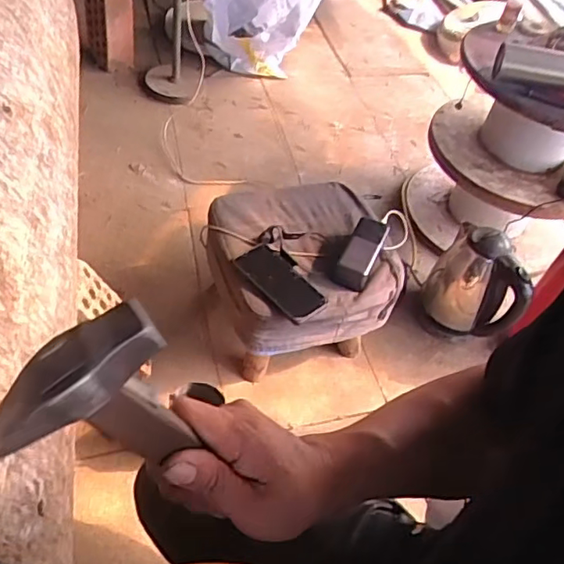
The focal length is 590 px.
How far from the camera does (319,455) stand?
15.51 inches

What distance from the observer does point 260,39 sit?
153.7 cm

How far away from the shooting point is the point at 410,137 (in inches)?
63.61

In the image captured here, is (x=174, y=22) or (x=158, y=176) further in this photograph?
(x=174, y=22)

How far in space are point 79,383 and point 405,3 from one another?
221.9 cm

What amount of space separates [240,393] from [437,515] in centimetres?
56.8

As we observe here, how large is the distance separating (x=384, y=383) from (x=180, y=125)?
0.820 m

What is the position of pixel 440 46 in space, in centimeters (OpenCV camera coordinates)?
(53.8, -79.7, 199.2)

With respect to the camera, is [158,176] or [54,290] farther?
[158,176]

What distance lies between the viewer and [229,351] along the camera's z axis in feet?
3.523

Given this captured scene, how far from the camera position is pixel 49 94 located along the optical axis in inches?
27.42

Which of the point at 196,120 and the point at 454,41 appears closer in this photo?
the point at 196,120

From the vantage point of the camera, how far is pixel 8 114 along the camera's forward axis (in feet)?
1.879

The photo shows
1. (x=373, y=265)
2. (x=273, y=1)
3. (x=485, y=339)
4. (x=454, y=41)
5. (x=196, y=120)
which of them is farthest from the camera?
(x=454, y=41)

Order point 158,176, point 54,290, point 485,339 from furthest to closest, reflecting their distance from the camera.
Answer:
1. point 158,176
2. point 485,339
3. point 54,290

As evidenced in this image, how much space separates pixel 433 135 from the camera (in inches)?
49.60

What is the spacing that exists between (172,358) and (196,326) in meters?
0.112

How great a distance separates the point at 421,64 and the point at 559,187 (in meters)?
0.894

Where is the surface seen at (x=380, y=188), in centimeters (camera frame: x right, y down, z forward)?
(24.9, -23.5, 148.4)

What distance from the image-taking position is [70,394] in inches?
9.45

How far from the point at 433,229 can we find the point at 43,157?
0.979 metres

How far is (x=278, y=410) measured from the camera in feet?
3.385

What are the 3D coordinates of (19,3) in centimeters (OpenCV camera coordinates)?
(-31.1, -33.0, 69.8)
